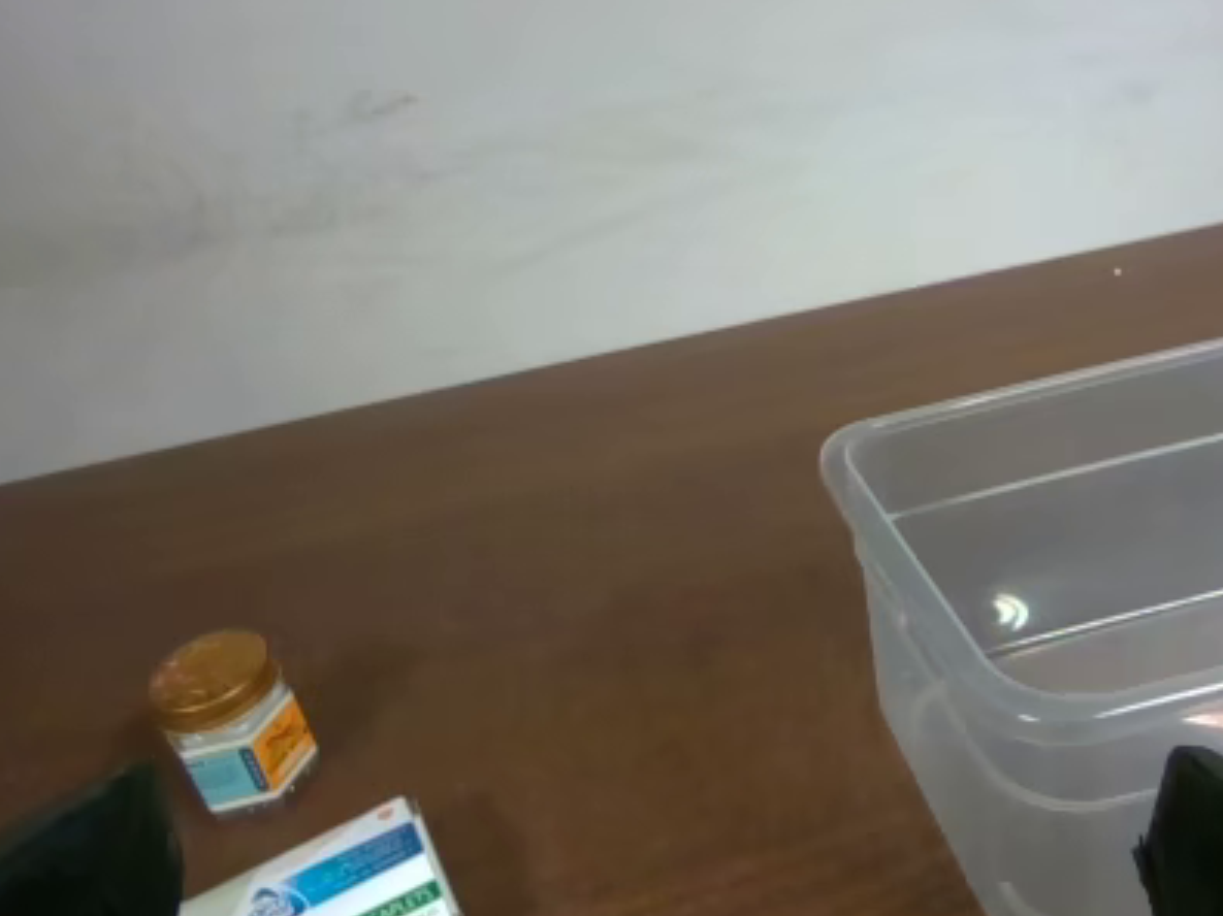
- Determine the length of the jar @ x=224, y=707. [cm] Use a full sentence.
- Measured end to end, the jar @ x=224, y=707 is approximately 5.8 cm.
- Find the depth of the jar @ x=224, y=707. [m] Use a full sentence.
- The distance from the camera to the jar @ x=224, y=707 is 0.313 m.
